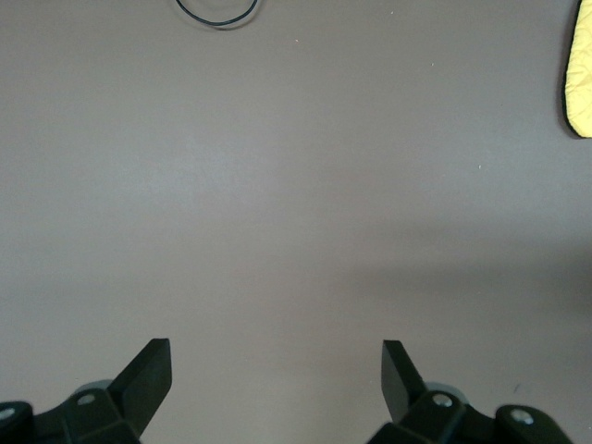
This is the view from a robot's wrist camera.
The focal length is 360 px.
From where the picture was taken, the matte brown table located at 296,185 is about 584 millimeters away.
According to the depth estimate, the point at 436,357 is 599 millimeters from the camera.
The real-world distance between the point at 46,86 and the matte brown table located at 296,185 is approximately 445 millimeters.
